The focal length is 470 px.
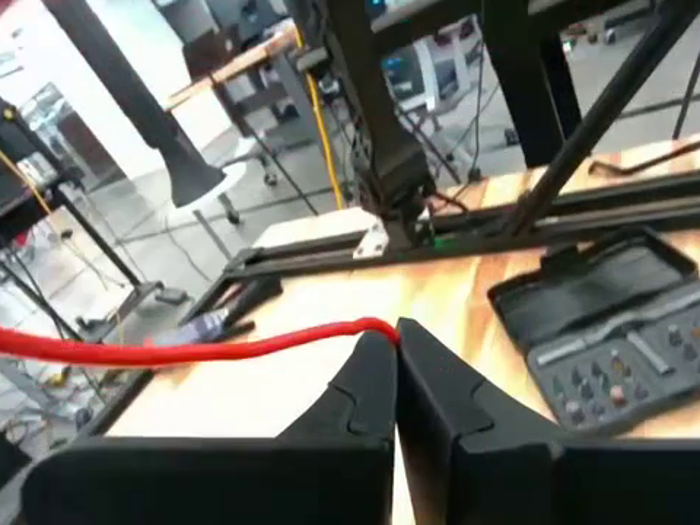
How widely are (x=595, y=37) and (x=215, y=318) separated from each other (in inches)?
136.59

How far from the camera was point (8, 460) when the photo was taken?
7.390 ft

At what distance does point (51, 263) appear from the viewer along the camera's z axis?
332.5cm

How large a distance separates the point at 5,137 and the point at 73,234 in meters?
0.606

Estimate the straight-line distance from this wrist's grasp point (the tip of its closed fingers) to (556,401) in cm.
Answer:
28.9

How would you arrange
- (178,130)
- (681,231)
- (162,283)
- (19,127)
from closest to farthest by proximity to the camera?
(681,231)
(178,130)
(19,127)
(162,283)

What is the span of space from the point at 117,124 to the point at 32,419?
3.041 meters

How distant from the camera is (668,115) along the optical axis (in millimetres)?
2076

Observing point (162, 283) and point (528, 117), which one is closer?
point (528, 117)

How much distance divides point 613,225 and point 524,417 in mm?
474

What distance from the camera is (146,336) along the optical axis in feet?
9.269

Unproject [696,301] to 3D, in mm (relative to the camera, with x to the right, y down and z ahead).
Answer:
(260, 29, 354)

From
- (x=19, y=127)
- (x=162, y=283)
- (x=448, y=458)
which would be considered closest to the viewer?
(x=448, y=458)

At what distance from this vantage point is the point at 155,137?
1.962 metres

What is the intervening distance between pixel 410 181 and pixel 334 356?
0.226m

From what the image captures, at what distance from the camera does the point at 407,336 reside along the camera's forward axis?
0.319 feet

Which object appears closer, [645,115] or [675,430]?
[675,430]

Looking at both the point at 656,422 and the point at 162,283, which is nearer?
the point at 656,422

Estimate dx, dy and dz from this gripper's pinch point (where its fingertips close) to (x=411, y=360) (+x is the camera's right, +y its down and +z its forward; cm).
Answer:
(0.2, -0.3, -2.6)

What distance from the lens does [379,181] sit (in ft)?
1.797

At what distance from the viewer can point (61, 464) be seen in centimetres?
3.4

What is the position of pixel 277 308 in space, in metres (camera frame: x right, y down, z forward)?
(-0.106, 0.067, 0.690)

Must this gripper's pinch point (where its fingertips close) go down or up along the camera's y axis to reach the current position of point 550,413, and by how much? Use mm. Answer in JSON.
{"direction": "down", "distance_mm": 95}

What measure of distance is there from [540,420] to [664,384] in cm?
32.2

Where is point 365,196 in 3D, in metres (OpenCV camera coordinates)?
(0.019, -0.082, 0.585)

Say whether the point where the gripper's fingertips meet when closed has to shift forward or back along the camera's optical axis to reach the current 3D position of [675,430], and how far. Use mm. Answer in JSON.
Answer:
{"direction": "forward", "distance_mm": 199}

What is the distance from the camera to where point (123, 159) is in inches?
189.01
